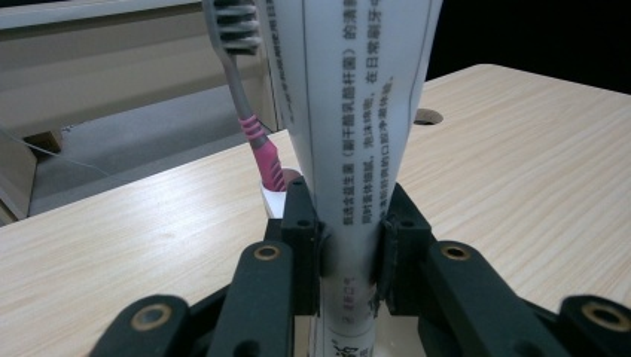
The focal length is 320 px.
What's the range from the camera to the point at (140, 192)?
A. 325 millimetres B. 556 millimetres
A. 325 millimetres
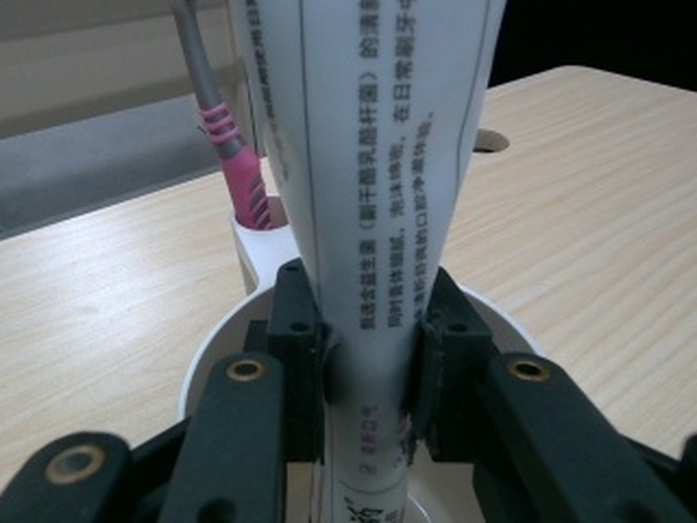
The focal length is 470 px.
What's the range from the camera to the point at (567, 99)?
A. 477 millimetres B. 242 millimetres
A. 477 millimetres
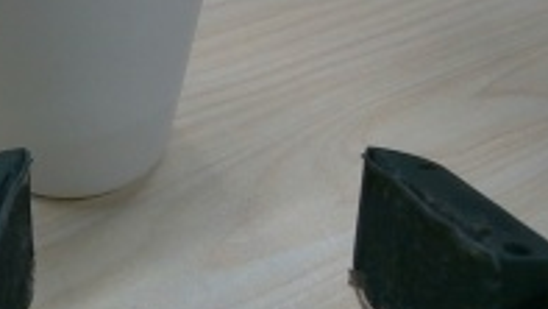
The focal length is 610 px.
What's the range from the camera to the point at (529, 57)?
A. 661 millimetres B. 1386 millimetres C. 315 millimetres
C. 315 millimetres
